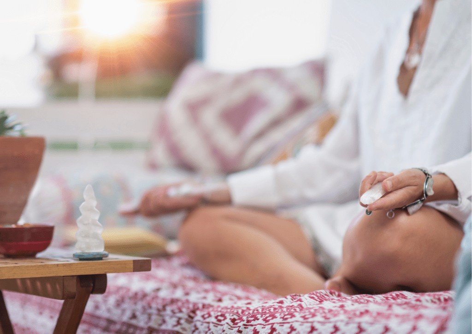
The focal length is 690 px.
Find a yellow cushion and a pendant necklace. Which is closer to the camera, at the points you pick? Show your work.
Yellow cushion: pixel (128, 241), depth ≈ 150.0 cm
Pendant necklace: pixel (414, 50), depth ≈ 122.5 cm
Compare the depths: 122.5 < 150.0
Closer to the camera: pendant necklace
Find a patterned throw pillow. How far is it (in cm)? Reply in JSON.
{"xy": [233, 116], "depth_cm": 193.9}
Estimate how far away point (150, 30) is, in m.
2.355
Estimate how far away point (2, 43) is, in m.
2.125
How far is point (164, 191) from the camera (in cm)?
134.1
